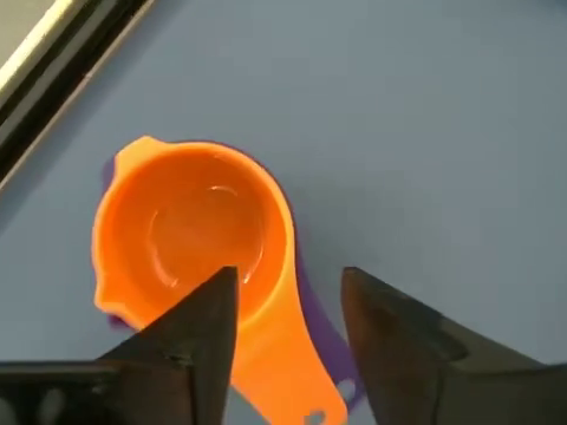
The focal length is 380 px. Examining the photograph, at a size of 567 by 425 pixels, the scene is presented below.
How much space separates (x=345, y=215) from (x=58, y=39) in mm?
171

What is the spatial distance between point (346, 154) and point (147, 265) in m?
0.117

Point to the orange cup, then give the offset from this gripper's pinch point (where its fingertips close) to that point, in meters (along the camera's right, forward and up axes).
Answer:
(189, 241), offset (-0.050, 0.082, 0.005)

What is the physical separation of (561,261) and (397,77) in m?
0.128

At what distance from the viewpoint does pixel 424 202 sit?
0.205m

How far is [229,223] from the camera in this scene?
0.623ft

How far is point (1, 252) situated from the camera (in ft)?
0.650

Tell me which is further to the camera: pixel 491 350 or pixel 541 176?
pixel 541 176

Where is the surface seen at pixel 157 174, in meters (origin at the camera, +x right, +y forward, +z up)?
(-0.060, 0.179, 0.018)

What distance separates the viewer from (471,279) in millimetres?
206

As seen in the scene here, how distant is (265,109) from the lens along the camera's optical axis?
0.655 feet

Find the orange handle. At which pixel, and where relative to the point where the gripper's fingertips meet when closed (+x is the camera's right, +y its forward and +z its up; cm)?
[281,353], offset (-0.3, 7.0, -4.7)

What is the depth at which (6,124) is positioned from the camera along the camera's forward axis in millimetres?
186

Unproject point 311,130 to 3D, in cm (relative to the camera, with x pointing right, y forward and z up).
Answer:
(1.4, 20.1, 4.3)

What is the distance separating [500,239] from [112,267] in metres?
0.198

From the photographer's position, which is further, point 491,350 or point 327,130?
point 327,130

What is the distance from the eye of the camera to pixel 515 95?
0.205 metres

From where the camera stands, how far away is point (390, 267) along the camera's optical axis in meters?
0.205
